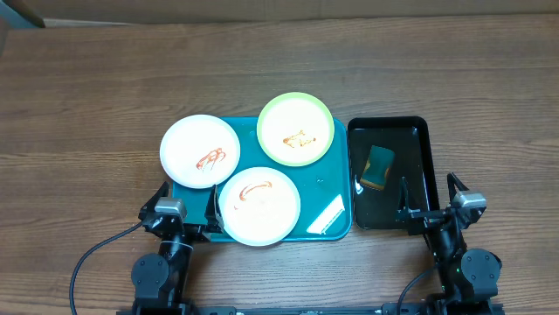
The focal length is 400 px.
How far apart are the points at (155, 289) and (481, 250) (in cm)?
48.7
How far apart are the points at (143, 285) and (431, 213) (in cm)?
48.0
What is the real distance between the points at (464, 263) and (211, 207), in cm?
41.5
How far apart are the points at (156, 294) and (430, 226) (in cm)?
45.1
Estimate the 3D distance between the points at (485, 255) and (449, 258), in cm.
8.7
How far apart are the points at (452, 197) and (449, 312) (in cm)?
21.7
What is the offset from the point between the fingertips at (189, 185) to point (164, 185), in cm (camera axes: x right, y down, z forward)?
-4.8, 0.2, -0.1
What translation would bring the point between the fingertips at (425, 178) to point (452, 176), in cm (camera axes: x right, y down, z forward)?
4.8, -0.4, -0.6
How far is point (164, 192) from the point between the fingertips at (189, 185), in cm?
5.2
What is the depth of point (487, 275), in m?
0.578
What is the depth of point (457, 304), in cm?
68.2
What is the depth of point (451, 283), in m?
0.650
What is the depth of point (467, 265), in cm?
58.5
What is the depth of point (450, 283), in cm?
65.1
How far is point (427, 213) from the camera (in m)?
0.682
